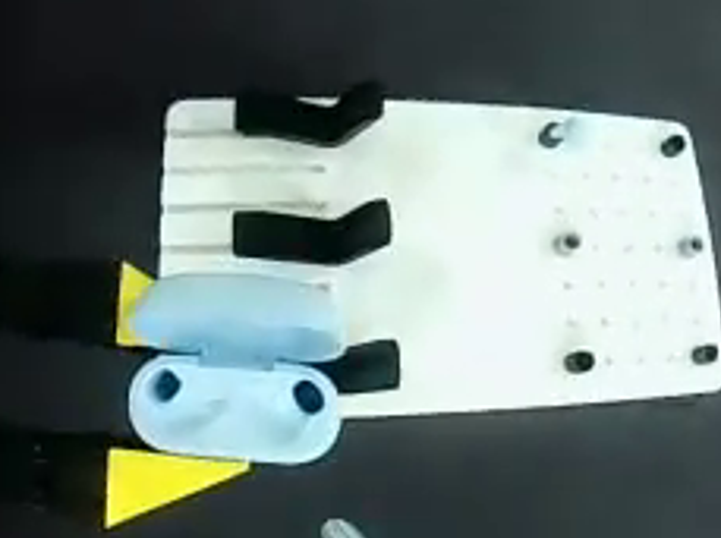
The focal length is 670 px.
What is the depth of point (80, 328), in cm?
15.5
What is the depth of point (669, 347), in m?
0.327
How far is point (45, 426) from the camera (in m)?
0.288
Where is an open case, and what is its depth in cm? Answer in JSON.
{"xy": [234, 410], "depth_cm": 15.2}
